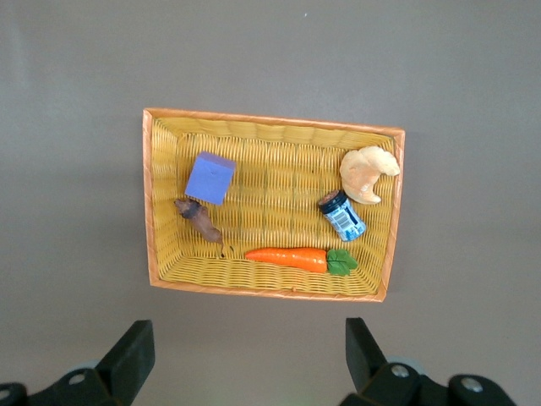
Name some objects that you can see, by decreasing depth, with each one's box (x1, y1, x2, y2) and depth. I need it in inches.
orange toy carrot: [245, 248, 358, 276]; 21.9 in
yellow wicker basket: [143, 108, 405, 301]; 21.8 in
blue can: [318, 190, 366, 242]; 20.7 in
croissant: [340, 146, 400, 205]; 19.8 in
blue block: [185, 151, 236, 205]; 19.4 in

